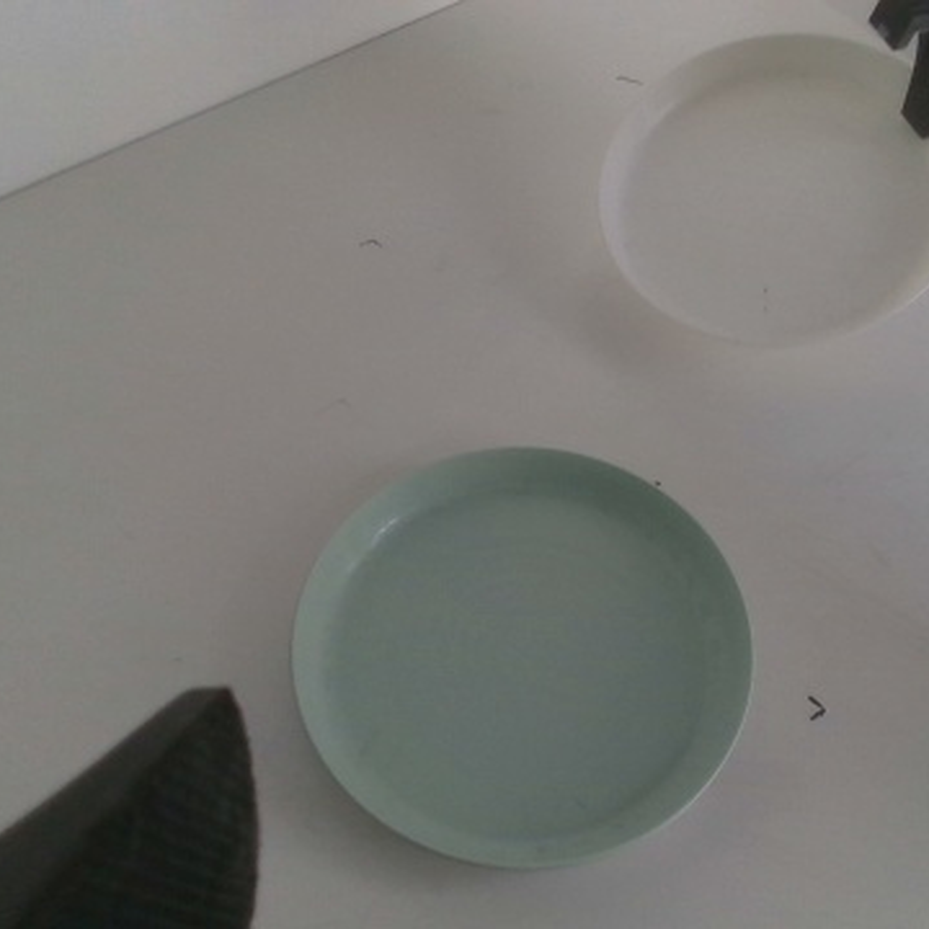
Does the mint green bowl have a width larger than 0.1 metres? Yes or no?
yes
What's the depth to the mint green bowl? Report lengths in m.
about 0.516 metres
